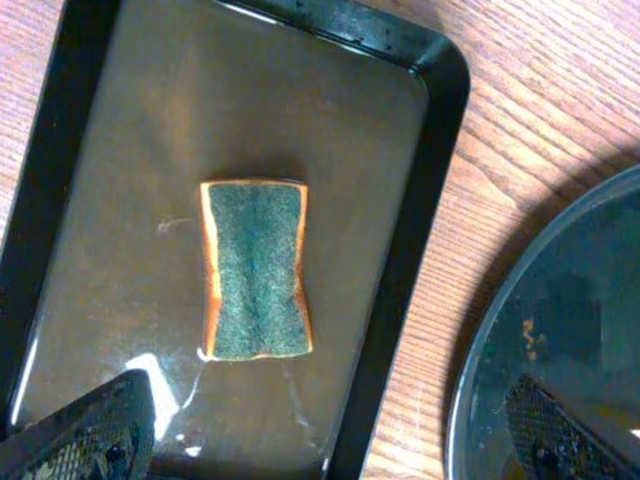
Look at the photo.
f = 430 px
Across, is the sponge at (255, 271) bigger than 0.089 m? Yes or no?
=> no
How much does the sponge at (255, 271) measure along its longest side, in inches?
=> Maybe 3.7 in.
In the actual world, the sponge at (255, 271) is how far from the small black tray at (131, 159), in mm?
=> roughly 87 mm
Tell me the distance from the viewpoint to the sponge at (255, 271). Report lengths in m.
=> Its depth is about 0.223 m.
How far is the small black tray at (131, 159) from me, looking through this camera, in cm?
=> Maybe 22.5 cm.
